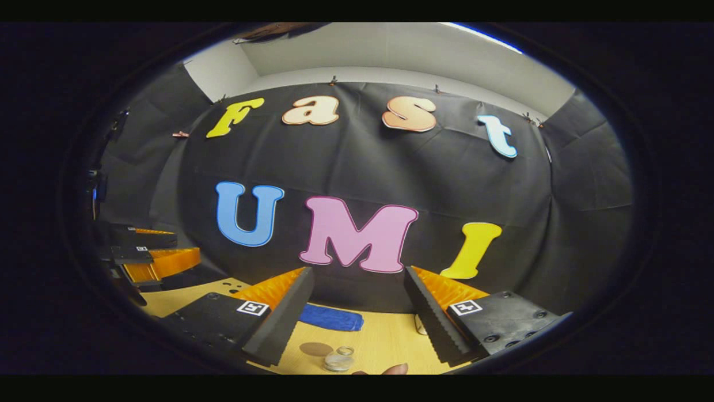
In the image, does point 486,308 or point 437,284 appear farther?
point 437,284

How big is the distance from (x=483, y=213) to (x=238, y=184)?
1.014 m

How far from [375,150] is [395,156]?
81 millimetres

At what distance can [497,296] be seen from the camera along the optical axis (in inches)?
2.70

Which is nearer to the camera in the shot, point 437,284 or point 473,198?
point 437,284

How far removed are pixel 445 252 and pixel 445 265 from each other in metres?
0.062

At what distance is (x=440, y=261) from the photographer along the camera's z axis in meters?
0.642

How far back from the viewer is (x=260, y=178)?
0.719 metres

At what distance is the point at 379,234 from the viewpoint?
66.4 cm

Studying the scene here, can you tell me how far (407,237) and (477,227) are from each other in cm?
29.2

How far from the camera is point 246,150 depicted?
0.713 m

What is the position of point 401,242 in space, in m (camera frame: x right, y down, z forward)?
(0.163, 0.165, 0.656)

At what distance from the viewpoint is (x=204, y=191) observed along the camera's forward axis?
613mm

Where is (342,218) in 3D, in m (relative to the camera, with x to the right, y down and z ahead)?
(-0.050, 0.070, 0.677)

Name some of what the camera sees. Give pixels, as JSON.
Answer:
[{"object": "coaster", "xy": [316, 349]}, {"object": "water bottle", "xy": [338, 360]}, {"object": "table", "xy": [387, 342]}, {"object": "blue cloth", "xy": [331, 317]}]

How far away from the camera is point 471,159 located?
65.7 centimetres

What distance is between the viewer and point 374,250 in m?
0.661
